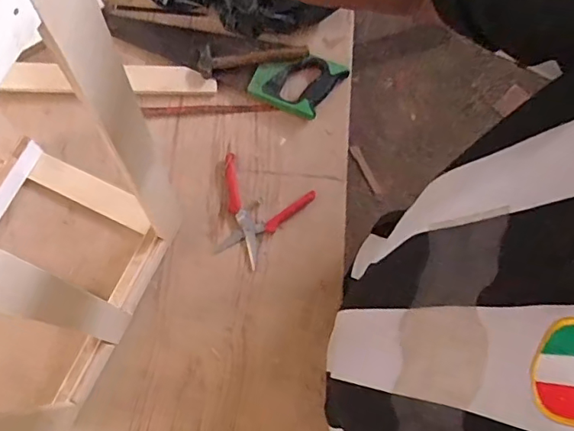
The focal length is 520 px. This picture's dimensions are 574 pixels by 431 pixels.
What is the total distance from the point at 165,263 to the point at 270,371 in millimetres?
240

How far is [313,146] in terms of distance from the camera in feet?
2.867

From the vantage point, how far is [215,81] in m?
0.883

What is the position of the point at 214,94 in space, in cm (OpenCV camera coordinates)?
(-12.6, -20.9, 88.7)

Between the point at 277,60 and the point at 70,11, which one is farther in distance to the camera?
the point at 277,60

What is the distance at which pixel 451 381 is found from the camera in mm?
333

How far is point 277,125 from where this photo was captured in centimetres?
87.5

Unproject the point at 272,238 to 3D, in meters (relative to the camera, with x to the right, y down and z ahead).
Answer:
(-0.024, 0.037, 0.832)

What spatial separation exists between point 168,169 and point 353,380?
50.4cm

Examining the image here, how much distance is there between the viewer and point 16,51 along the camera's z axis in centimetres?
27.9

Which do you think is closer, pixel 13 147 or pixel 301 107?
pixel 13 147

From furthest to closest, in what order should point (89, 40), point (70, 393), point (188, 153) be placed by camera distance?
point (188, 153), point (70, 393), point (89, 40)

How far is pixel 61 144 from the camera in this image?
2.779 ft

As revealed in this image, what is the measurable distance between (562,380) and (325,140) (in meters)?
0.651

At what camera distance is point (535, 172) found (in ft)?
1.079

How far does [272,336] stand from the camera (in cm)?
78.4

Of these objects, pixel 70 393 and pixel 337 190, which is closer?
pixel 70 393

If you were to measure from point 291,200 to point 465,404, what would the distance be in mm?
558

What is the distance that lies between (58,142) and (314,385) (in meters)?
0.570

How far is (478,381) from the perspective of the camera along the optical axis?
312 millimetres

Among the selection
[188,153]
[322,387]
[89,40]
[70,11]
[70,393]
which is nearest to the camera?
[70,11]

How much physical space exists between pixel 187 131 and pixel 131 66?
0.487 feet

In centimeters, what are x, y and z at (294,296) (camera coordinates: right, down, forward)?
(1.1, 12.6, 80.9)
